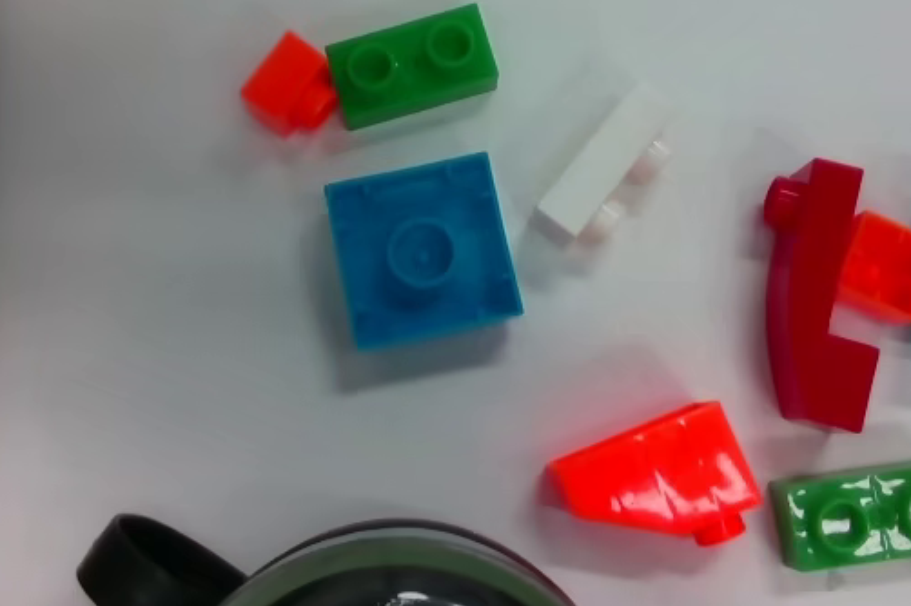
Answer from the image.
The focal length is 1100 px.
Would pushing the white block at [619, 146] away from the green block at [434, 60] send it rightward in this image?
A) no
B) yes
Answer: B)
Which of the green block at [434, 60] or the blue block at [421, 245] leaves more empty space between itself and the bottom of the image?
A) the green block
B) the blue block
Answer: A)
Someone meant to say 'the right one' of the green block at [434, 60] and the white block at [619, 146], as the camera sees them, but said 'the left one' by mistake. Which did they intend, the green block at [434, 60] or the white block at [619, 146]?
A) the white block
B) the green block
Answer: A)
